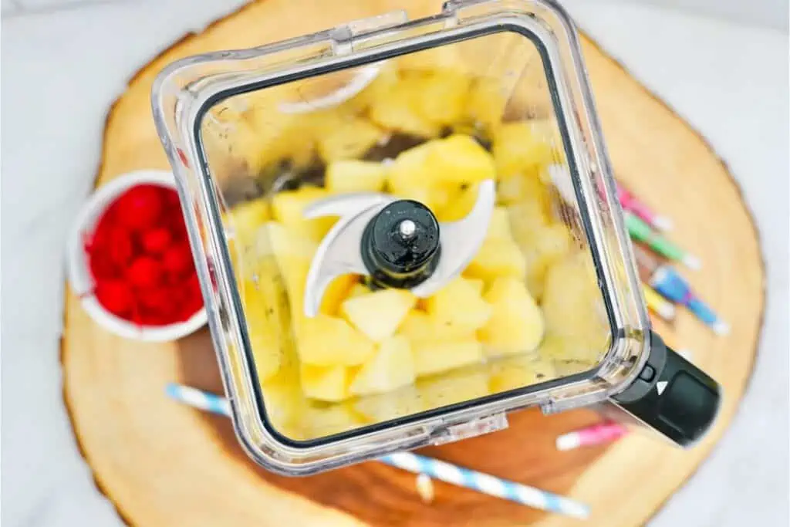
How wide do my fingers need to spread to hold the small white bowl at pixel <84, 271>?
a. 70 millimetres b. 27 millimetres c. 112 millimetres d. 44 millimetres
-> a
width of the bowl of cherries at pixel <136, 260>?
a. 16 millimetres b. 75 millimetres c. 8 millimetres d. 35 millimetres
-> b
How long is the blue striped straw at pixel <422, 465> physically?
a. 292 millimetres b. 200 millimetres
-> b
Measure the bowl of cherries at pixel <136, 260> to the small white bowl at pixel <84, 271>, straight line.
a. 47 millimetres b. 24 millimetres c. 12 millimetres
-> b
